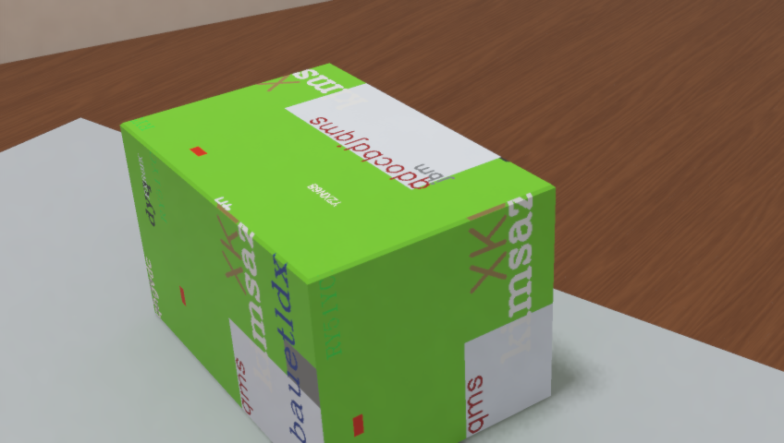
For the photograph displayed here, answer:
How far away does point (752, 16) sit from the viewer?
3.285 m

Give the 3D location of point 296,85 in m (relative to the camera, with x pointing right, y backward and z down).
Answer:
(-0.031, -0.360, -0.044)

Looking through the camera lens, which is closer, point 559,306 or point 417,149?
point 417,149

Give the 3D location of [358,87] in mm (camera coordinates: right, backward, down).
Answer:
(-11, -356, -43)

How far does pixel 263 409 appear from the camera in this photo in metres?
0.314

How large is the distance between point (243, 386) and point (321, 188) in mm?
65

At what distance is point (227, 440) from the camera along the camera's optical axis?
0.319 meters

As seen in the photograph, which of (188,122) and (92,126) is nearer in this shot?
(188,122)

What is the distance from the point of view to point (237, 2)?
3474 millimetres

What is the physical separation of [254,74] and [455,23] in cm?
65.4

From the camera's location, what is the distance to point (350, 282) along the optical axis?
0.872 feet

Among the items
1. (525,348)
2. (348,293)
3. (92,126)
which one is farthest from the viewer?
(92,126)

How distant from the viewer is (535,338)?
31.3 centimetres

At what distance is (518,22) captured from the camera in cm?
333.8

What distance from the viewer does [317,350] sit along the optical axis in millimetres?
268

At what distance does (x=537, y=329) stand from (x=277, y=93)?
112 millimetres

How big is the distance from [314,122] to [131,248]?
116mm
